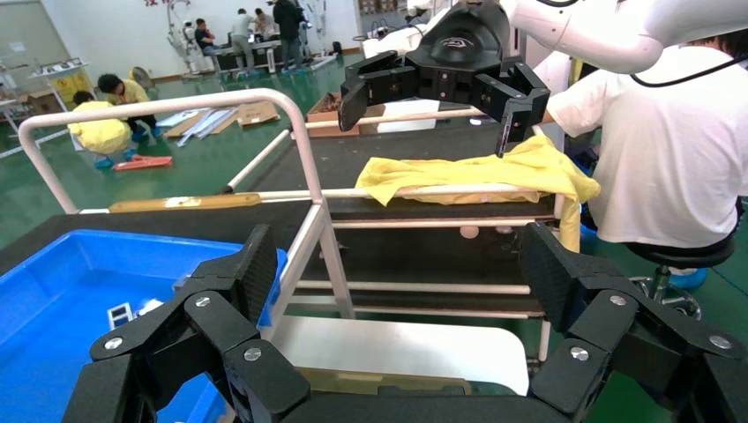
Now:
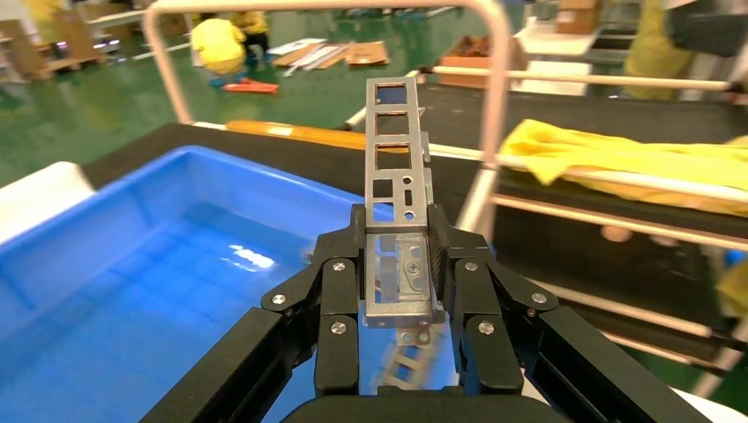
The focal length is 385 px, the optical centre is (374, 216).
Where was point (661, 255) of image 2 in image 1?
[504, 240]
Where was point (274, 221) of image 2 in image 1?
[151, 272]
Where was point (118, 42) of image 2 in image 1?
out of view
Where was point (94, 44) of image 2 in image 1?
out of view
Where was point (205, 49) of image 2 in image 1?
[85, 132]
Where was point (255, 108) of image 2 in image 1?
[149, 183]
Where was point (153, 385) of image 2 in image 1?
[66, 394]
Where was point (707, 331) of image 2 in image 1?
[528, 289]
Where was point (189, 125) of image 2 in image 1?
[74, 214]
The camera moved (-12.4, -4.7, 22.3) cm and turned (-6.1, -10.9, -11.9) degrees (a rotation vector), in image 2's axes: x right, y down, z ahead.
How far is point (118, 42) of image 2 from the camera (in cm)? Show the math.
Match in image 1: out of view, so can't triangulate
Estimated depth ≈ 514.0 cm
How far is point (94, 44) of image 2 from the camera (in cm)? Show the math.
Match in image 1: out of view, so can't triangulate
Estimated depth ≈ 487.6 cm
